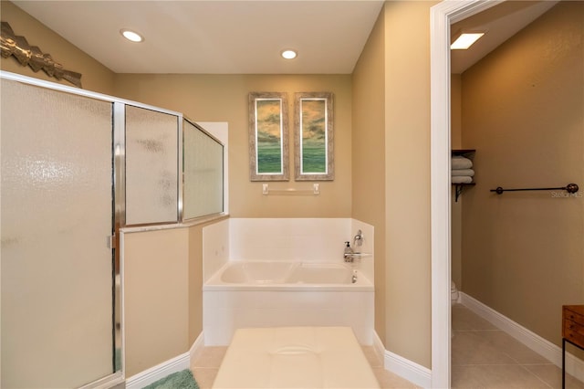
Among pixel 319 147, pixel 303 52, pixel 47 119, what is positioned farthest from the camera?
pixel 319 147

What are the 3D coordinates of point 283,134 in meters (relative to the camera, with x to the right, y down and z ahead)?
(-0.10, -0.68, 2.58)

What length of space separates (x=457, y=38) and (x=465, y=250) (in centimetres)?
208

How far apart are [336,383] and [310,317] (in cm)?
98

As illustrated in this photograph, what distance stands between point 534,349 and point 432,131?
1922mm

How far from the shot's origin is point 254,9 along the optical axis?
5.44 feet

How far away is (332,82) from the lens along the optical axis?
8.44ft

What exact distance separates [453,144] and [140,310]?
335 cm

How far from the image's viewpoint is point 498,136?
83.2 inches

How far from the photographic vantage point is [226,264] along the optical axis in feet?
8.02

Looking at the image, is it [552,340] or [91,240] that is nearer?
[91,240]

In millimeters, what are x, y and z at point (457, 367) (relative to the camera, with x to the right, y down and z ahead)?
(1186, 1238, 1613)

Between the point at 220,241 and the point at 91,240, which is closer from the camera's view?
the point at 91,240

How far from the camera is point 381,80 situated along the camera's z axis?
5.36 ft

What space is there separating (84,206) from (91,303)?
57cm

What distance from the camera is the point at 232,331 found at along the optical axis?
1854 mm

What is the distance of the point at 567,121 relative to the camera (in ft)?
5.19

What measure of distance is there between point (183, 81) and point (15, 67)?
4.15 feet

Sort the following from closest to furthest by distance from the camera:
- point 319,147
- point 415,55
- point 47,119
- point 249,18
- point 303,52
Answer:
1. point 47,119
2. point 415,55
3. point 249,18
4. point 303,52
5. point 319,147

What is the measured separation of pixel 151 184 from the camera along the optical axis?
1556mm

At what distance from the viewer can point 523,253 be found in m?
1.87

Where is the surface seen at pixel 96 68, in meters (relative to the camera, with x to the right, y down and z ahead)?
(-2.00, -1.28, 2.31)

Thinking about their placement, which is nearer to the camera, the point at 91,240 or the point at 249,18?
the point at 91,240
